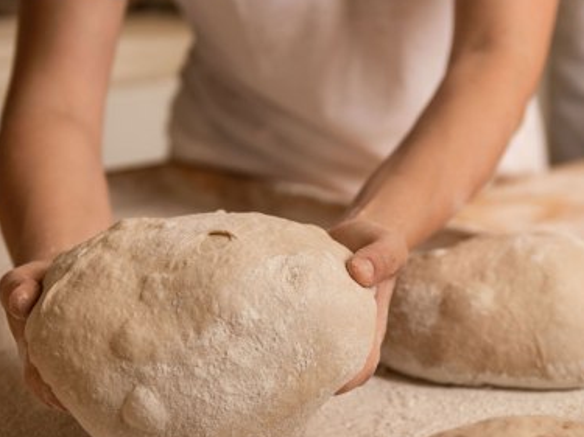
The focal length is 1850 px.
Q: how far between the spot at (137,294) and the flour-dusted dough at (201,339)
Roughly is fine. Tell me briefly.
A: Around 5 cm.
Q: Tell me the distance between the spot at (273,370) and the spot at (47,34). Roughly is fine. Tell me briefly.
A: Close to 46 cm.
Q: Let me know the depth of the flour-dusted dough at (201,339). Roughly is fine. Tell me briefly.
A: Depth: 114 cm.
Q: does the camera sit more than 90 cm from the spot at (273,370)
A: yes
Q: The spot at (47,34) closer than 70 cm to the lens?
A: no
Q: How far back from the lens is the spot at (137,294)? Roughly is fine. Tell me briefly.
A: Roughly 116 cm.
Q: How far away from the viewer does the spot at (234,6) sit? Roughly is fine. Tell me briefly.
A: Looks like 171 cm.
